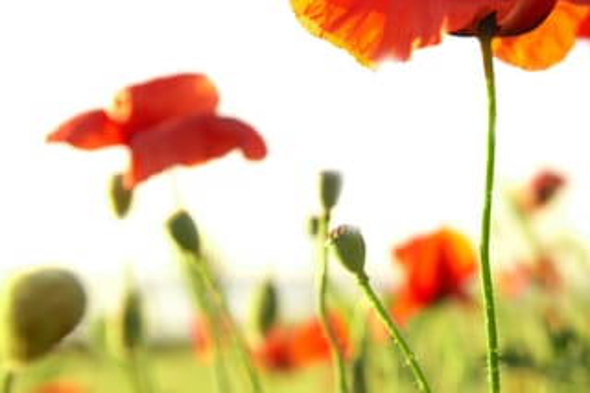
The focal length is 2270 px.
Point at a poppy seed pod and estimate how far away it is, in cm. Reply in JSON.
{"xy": [262, 309], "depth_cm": 58.6}
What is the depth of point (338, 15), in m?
0.429
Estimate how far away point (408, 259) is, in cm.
73.3
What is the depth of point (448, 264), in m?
0.733
